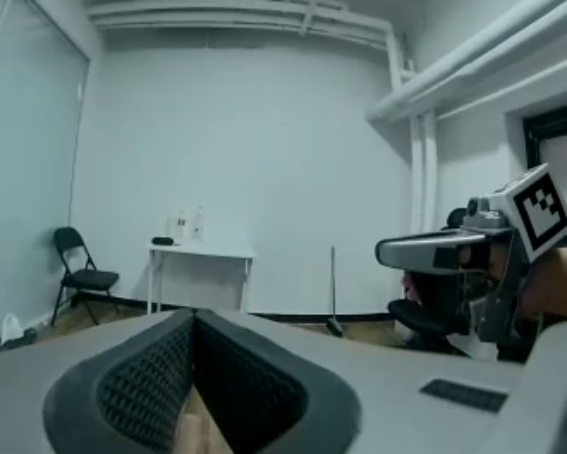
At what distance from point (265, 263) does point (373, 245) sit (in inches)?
45.33

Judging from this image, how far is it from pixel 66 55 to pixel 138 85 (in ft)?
2.591

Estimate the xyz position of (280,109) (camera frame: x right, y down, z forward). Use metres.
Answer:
(0.022, -1.148, 2.442)

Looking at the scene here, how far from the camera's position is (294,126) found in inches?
98.16

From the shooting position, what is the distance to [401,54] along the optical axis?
2.330 metres

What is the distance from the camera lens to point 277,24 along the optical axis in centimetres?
205.8

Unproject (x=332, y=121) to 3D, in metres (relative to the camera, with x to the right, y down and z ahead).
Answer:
(0.539, -1.049, 2.599)

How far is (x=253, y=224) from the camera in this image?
97.06 inches

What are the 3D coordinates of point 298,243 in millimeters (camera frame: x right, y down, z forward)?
(142, 157, 2603)

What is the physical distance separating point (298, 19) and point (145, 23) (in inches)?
58.29

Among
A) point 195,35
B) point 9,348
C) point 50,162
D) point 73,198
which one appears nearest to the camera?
point 9,348

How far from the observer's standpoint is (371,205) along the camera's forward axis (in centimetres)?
279.0

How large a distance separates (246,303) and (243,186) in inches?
42.55

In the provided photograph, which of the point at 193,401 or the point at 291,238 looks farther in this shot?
the point at 291,238

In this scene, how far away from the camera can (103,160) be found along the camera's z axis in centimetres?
199.3

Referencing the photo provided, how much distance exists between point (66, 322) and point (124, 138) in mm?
1808

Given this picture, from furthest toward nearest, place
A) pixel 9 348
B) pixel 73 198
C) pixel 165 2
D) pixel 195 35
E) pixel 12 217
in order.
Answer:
pixel 195 35 → pixel 73 198 → pixel 165 2 → pixel 12 217 → pixel 9 348

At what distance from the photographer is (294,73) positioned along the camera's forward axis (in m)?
2.451

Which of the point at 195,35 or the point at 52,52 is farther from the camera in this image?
the point at 195,35

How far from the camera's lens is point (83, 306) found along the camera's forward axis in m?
1.988

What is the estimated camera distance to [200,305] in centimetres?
244.4

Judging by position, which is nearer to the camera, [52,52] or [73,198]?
[52,52]

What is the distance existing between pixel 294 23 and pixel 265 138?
114.9 cm
